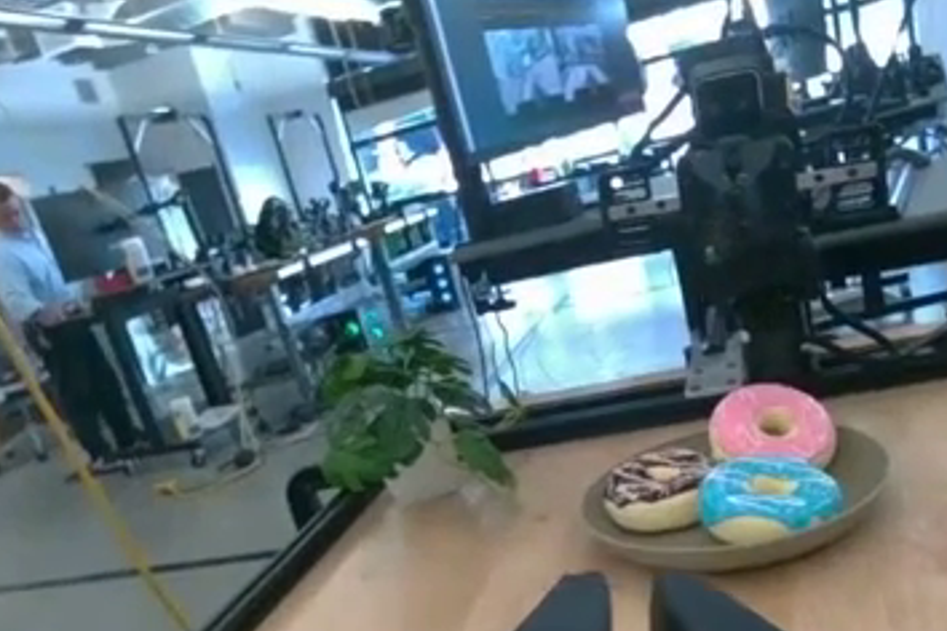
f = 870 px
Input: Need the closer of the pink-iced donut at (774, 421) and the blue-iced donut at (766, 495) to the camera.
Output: the blue-iced donut
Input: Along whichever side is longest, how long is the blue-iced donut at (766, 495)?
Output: Roughly 0.080 meters at its longest.
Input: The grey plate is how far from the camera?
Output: It's about 0.491 meters away.
